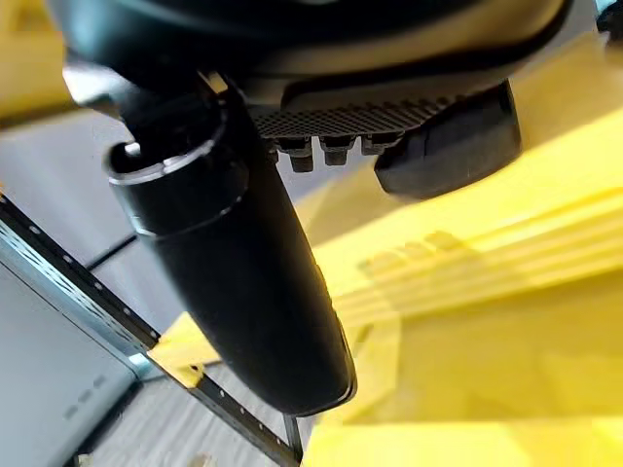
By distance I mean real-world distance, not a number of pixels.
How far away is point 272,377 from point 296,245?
0.123ft

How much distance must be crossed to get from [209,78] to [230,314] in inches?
1.89

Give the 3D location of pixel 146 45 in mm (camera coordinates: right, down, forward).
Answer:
(-26, -31, 47)

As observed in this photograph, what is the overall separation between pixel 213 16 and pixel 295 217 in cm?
4.1

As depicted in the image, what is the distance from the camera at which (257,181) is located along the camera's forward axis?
0.200ft

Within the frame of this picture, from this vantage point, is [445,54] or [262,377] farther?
[262,377]

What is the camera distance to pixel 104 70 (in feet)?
0.16

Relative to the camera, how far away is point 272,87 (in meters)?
0.06

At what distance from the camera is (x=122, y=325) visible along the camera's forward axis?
569 millimetres

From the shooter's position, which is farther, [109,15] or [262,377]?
[262,377]

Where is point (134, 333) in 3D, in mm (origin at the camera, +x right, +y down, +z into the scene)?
(-344, 181, 579)

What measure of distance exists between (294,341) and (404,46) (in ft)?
0.22

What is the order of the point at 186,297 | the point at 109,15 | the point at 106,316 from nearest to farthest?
1. the point at 109,15
2. the point at 186,297
3. the point at 106,316

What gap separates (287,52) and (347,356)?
0.08 meters

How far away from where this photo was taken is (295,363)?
0.08 metres

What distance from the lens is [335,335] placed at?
8.7 cm

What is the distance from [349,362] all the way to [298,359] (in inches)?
0.94

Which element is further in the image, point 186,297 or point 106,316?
point 106,316

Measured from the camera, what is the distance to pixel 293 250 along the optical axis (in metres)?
0.07

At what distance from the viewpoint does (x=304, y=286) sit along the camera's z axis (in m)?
0.07

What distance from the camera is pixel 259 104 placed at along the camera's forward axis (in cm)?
6.3

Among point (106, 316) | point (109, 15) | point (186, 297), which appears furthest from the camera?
point (106, 316)

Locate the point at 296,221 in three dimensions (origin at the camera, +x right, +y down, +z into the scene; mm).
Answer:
(-3, -5, 73)
